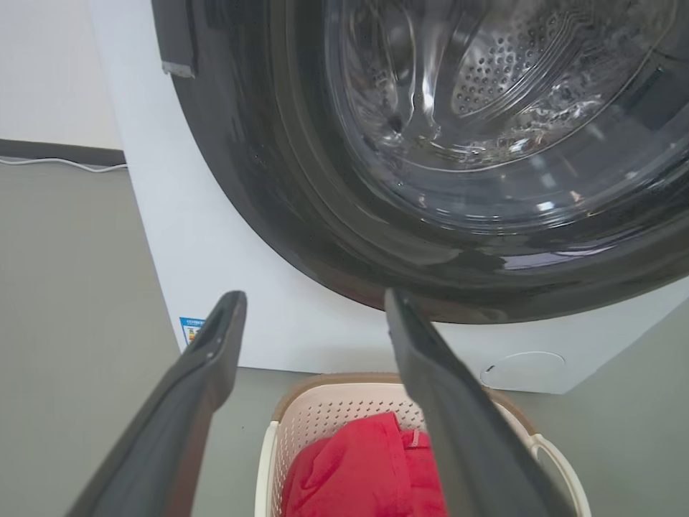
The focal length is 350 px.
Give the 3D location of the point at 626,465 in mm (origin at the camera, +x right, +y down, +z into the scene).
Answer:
(443, 325, 546)

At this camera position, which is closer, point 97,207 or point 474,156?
point 474,156

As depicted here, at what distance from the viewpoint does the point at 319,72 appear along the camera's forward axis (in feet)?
0.863

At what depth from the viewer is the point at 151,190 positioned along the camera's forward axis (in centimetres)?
32.8

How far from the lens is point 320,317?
1.479ft

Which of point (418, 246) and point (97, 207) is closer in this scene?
point (418, 246)

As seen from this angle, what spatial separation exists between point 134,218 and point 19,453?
53.1cm

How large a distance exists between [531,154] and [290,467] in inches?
17.01

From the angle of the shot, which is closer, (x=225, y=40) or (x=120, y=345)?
(x=225, y=40)

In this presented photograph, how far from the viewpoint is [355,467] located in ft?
1.322

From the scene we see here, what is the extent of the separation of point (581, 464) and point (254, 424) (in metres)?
0.503

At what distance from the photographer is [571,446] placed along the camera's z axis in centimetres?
55.6

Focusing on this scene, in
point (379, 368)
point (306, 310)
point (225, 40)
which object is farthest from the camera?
point (379, 368)

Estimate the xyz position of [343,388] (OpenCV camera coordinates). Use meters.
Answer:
(-0.001, 0.155, 0.416)

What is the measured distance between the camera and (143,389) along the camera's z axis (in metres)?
0.509

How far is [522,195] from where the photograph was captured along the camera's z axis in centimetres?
34.9

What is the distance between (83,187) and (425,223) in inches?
36.59

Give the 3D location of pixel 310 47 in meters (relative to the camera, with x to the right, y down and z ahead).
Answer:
(-0.024, -0.146, 0.249)

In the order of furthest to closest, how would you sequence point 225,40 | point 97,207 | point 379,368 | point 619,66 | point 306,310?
point 97,207
point 379,368
point 306,310
point 619,66
point 225,40

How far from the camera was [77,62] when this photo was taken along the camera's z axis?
820 mm

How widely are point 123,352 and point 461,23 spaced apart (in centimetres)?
62.7

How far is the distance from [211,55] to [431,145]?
193 millimetres

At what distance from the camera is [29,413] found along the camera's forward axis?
45.6cm
